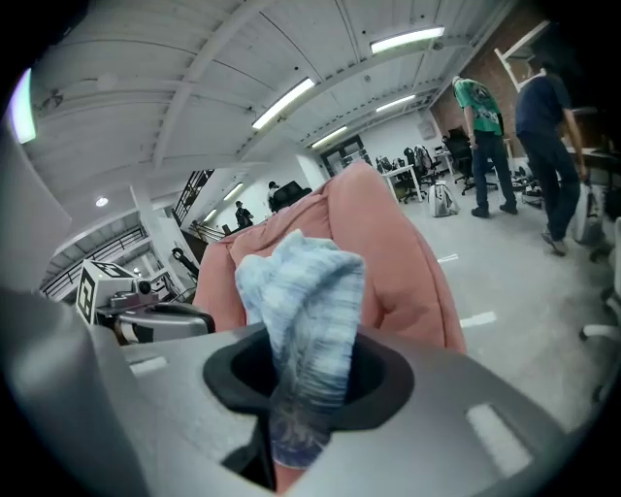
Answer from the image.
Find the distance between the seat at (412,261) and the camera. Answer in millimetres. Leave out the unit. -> 162
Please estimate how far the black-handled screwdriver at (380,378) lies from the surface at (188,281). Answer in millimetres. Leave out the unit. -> not in frame
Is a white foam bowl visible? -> no
